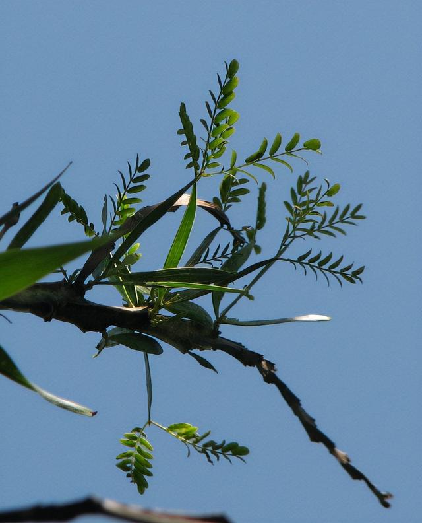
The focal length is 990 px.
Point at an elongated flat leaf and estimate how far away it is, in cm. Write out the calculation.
Position in the image: (179, 275)
Edge pixels: (122, 277), (231, 273)
Span in pixels = sqrt((231 - 122)^2 + (277 - 273)^2) = 109 px
Real span: about 7.3 cm
Depth = focal length * real span / span in pixels = 990 * 7.3 / 109 = 66.3 cm
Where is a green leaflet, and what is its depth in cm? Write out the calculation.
Position in the image: (276, 321)
Edge pixels: (221, 322), (330, 318)
Span in pixels = sqrt((330 - 221)^2 + (322 - 318)^2) = 109 px
Real span: about 7.5 cm
Depth = focal length * real span / span in pixels = 990 * 7.5 / 109 = 68.1 cm
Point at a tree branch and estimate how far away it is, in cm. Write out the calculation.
Position in the image: (302, 414)
Edge pixels: (220, 339), (389, 506)
Span in pixels = sqrt((389 - 220)^2 + (506 - 339)^2) = 238 px
Real span: about 13.5 cm
Depth = focal length * real span / span in pixels = 990 * 13.5 / 238 = 56.2 cm
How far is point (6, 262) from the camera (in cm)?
52.6
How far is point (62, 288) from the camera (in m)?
0.632
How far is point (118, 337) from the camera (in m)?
0.662
